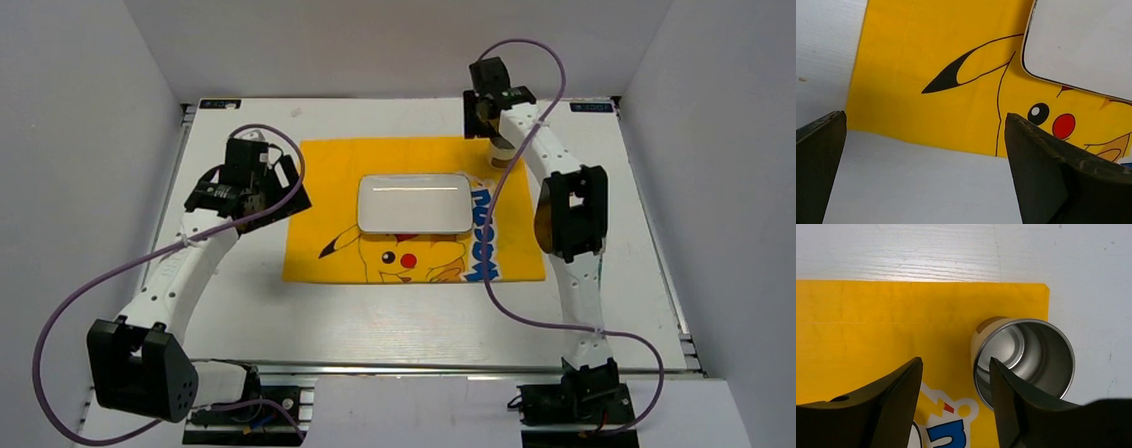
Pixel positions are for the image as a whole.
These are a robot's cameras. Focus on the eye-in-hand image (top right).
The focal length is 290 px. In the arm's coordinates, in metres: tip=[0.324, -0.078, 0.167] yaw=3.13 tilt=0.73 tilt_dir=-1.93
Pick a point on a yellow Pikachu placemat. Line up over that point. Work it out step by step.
Yellow Pikachu placemat: at (940, 18)
Where the gripper would land: (886, 73)
Error right in the picture ~ 0.055 m
Error up in the picture ~ 0.055 m
Picture right, in the arm's axes = (cos(yaw), sin(yaw)) = (cos(3.13), sin(3.13)) = (-1.000, 0.012)
Picture up, in the arm's axes = (-sin(yaw), cos(yaw)) = (-0.012, -1.000)
Move = error right * picture right + error up * picture up = 0.055 * (-1.000, 0.012) + 0.055 * (-0.012, -1.000) = (-0.056, -0.054) m
Target = tip + move = (0.324, -0.078) + (-0.056, -0.054) = (0.268, -0.132) m
Length of the move = sqrt((-0.056)**2 + (-0.054)**2) = 0.078 m
Already lined up (within 0.02 m)? 0.078 >= 0.02, so no
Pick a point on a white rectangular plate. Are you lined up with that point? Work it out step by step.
White rectangular plate: at (1104, 18)
Where the gripper would land: (886, 73)
Error right in the picture ~ 0.249 m
Error up in the picture ~ 0.057 m
Picture right, in the arm's axes = (cos(yaw), sin(yaw)) = (cos(3.13), sin(3.13)) = (-1.000, 0.012)
Picture up, in the arm's axes = (-sin(yaw), cos(yaw)) = (-0.012, -1.000)
Move = error right * picture right + error up * picture up = 0.249 * (-1.000, 0.012) + 0.057 * (-0.012, -1.000) = (-0.250, -0.054) m
Target = tip + move = (0.324, -0.078) + (-0.250, -0.054) = (0.074, -0.132) m
Length of the move = sqrt((-0.250)**2 + (-0.054)**2) = 0.256 m
Lined up (within 0.02 m)? 0.256 >= 0.02, so no
